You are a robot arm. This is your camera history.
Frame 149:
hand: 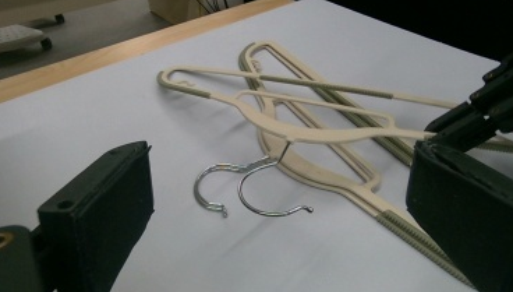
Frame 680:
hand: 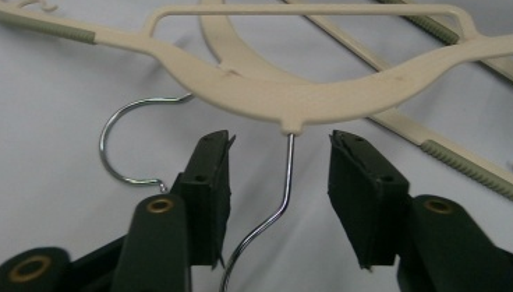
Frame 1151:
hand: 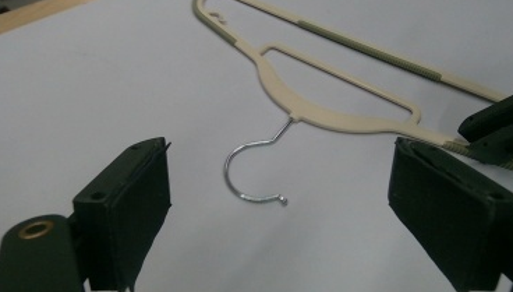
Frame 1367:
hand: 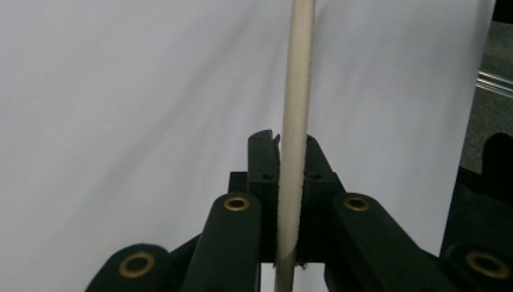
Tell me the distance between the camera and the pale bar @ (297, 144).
about 6.7 centimetres
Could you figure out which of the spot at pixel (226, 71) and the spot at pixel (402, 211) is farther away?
the spot at pixel (226, 71)
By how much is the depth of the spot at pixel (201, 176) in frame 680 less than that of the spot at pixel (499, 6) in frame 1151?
27.9 centimetres
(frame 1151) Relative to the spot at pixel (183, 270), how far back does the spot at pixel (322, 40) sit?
about 13.9 centimetres
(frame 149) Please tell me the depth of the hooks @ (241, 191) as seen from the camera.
about 27.2 centimetres
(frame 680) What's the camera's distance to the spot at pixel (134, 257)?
about 5.6 centimetres
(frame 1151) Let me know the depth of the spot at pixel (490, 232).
about 6.5 centimetres
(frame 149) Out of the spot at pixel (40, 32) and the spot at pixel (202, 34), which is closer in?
the spot at pixel (202, 34)
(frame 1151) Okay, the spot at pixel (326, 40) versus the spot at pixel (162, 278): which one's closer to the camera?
the spot at pixel (162, 278)
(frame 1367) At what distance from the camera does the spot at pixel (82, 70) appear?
about 27.7 centimetres
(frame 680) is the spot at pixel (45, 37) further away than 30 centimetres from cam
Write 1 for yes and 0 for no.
0
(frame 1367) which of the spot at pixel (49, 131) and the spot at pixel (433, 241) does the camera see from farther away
the spot at pixel (49, 131)
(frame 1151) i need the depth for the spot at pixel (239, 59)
about 28.5 centimetres
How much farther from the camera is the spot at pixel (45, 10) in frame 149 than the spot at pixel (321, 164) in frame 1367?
107.4 centimetres
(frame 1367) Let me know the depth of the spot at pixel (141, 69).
about 27.8 centimetres
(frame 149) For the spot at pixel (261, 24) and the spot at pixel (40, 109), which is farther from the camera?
the spot at pixel (261, 24)
